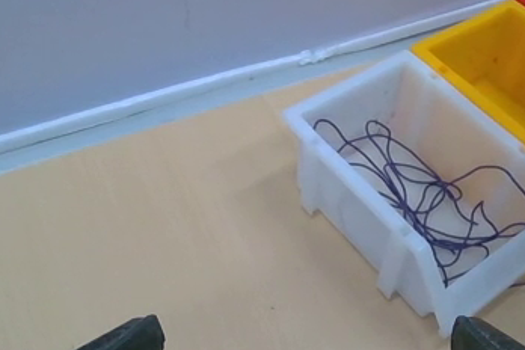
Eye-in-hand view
1. Considering only the image, should the yellow plastic bin at (524, 73) be slid left or right to align with the gripper?
Options: left | right
left
2. Along the gripper's pointing axis, does a displacement of 200 mm leave the fingertips short of the plane level with the yellow plastic bin at (524, 73)?
Options: Yes | No
Yes
3. Given that the white plastic bin at (400, 92) won't move, must the yellow plastic bin at (524, 73) go left or right to reach it?
Options: left | right
left
4. Does a 600 mm forward stroke of the gripper carry the fingertips past the white plastic bin at (400, 92)?
Options: Yes | No
Yes
